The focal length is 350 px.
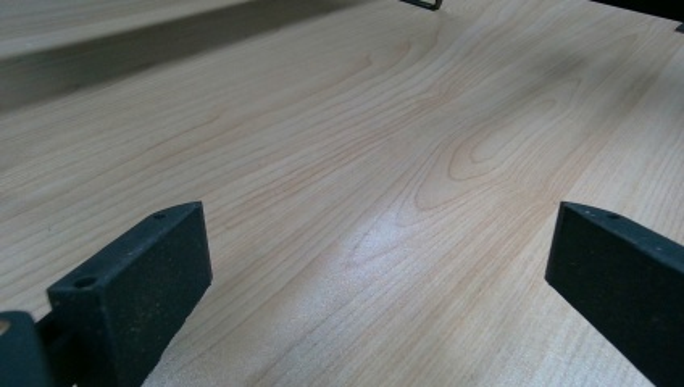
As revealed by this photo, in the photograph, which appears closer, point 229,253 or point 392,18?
point 229,253

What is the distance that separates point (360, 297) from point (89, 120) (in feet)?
0.641

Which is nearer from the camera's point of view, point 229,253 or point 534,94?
point 229,253

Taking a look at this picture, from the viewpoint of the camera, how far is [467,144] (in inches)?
8.42

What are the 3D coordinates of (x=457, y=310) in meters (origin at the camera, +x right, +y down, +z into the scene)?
(0.044, 0.045, 0.135)

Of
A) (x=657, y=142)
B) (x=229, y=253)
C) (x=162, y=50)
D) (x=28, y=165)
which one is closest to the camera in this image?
(x=229, y=253)

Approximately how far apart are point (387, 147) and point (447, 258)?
8.0 cm

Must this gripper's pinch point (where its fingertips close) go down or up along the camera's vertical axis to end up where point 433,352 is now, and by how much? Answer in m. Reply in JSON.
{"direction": "down", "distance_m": 0.048}

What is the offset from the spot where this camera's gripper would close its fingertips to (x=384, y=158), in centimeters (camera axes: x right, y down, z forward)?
(1.5, -2.7, 8.5)

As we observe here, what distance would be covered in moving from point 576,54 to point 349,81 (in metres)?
0.235

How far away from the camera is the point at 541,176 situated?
0.643 ft

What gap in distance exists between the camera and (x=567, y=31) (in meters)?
0.377

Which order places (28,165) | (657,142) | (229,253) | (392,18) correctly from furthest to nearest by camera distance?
(392,18) > (657,142) > (28,165) > (229,253)

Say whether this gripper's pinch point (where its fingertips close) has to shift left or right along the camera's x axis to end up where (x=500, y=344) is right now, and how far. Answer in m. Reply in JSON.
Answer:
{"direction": "right", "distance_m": 0.048}

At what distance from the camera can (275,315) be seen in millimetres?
129

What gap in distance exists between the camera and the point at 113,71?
25.6 centimetres

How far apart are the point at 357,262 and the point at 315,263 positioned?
0.058ft

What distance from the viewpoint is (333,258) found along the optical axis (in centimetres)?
14.8

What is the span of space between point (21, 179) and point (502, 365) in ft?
0.750

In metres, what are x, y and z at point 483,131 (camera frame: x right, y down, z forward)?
(0.091, -0.040, 0.226)

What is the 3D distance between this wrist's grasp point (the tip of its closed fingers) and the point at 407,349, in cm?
5.0

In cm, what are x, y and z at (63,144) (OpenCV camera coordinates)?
(-15.4, -2.8, 19.2)

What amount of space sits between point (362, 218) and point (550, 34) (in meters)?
0.344

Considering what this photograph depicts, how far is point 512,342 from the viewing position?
127 mm

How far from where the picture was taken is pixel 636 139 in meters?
0.229

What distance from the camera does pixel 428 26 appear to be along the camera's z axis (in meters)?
0.364

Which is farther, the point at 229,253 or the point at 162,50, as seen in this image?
the point at 162,50
